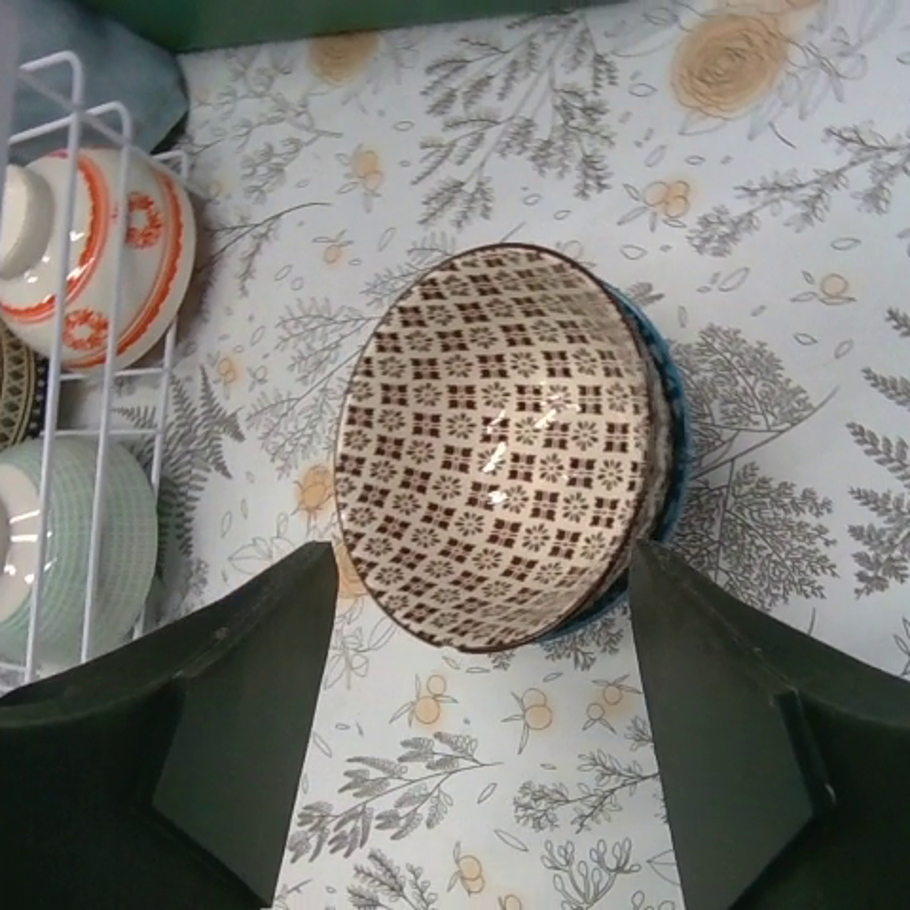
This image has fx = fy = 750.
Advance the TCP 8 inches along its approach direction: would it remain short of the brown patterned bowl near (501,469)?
no
